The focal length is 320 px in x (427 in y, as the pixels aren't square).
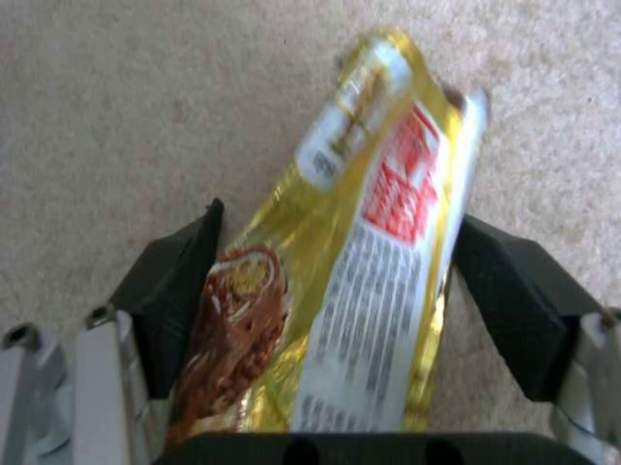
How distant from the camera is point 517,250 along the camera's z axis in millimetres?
94

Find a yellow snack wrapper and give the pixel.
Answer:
[349, 258]

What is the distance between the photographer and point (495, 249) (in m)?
0.097

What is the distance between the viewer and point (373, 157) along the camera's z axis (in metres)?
0.098

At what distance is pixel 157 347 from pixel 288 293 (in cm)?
3.7

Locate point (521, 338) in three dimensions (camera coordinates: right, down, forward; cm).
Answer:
(5.9, 2.2, 8.8)

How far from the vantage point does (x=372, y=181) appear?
3.83 inches

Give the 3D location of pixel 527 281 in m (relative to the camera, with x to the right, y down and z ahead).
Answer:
(0.059, 0.010, 0.086)

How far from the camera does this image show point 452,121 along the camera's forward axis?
115mm

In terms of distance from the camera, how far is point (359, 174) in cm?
9.7

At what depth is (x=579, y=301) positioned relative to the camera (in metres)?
0.079

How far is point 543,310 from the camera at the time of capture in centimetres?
8.0
